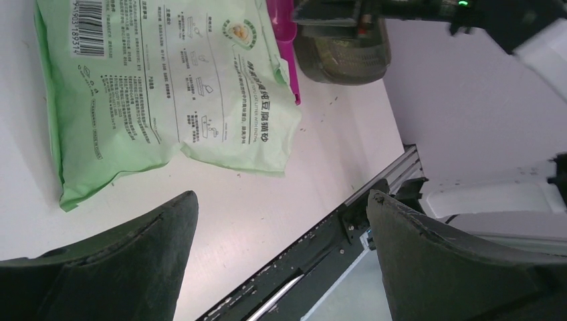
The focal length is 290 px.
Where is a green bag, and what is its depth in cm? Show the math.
Location: (166, 68)
Edges: (48, 105), (287, 75)
Size in the image = sqrt((287 - 48)**2 + (105 - 75)**2) = 241 px
Physical size ~ 27.4 cm
Distance from the camera = focal length * physical size / size in the image = 290 * 27.4 / 241 = 33.0 cm
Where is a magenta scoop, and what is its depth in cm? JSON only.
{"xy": [284, 33], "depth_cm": 51.0}
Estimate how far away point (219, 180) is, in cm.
43.7
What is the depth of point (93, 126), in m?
0.288
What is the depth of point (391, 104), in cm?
85.8
